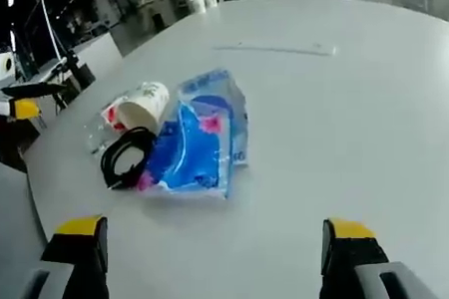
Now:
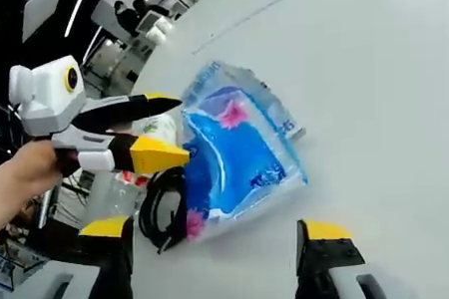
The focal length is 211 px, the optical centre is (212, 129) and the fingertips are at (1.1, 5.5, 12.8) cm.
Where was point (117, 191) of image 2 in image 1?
[96, 125]
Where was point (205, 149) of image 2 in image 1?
[179, 135]
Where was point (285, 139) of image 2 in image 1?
[232, 164]
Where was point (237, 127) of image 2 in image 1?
[209, 134]
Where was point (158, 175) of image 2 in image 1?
[134, 131]
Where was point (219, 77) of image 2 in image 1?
[221, 85]
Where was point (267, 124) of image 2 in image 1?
[228, 146]
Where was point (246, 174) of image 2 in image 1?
[195, 171]
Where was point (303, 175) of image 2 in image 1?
[226, 193]
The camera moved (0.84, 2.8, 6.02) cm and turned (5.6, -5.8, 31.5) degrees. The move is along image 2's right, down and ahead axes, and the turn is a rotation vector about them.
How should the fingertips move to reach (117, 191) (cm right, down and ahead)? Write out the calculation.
Match in image 1: (96, 125)
Lens distortion: too large to triangulate
Estimated depth: about 28.8 cm
Right of the camera: about -14.5 cm
Down from the camera: about 9.6 cm
Offset = (right, down, depth) - fingertips = (-14.5, 9.6, 28.8) - (1.1, 5.5, 12.8) = (-15.6, 4.1, 16.0) cm
Is that point where the fingertips would close? no
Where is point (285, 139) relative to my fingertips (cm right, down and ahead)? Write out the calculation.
Match in image 1: (232, 164)
Lens distortion: small
With the camera's turn undone = (232, 164) rotated by (-5.6, 5.8, -31.5) degrees = (275, 163)
Parallax in y = 163 - 139 = 24 px
Pixels from centre = 163 - 129 = 34 px
Depth = (focal length * move down - pixels from centre * move ahead) / parallax = (211 * 2.8 - 34 * 6.02) / 24 = (590.8 - 204.68) / 24 = 386.12 / 24 = 16.1 cm
Right of the camera: about 5.8 cm
Down from the camera: about 0.8 cm
Offset = (right, down, depth) - fingertips = (5.8, 0.8, 16.1) - (1.1, 5.5, 12.8) = (4.7, -4.7, 3.3) cm
Is that point where the fingertips would close? no
